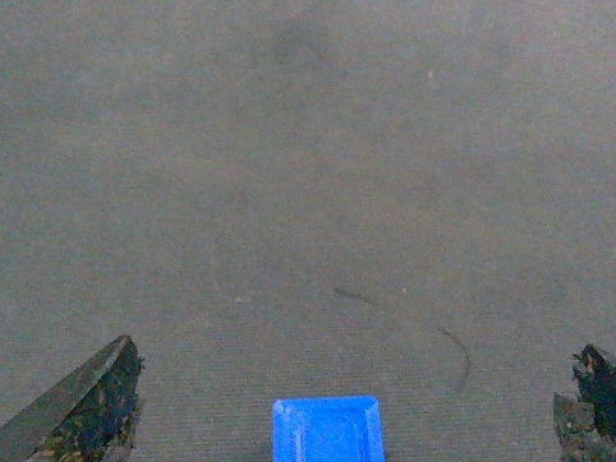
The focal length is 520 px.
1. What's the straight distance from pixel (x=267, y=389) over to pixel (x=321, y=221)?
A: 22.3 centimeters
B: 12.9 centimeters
B
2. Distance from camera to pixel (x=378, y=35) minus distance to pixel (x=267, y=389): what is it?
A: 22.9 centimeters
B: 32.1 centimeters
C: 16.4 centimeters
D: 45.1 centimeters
A
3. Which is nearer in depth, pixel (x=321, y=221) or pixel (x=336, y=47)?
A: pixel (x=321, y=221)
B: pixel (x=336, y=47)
A
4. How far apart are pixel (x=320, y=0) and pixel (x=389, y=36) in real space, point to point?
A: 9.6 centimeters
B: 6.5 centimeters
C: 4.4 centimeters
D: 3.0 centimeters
A
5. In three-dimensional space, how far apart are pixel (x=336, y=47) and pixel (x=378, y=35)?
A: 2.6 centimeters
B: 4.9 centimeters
B
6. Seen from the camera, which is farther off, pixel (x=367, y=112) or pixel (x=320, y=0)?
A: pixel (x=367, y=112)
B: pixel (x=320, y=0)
B
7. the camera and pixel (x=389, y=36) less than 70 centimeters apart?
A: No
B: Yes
B
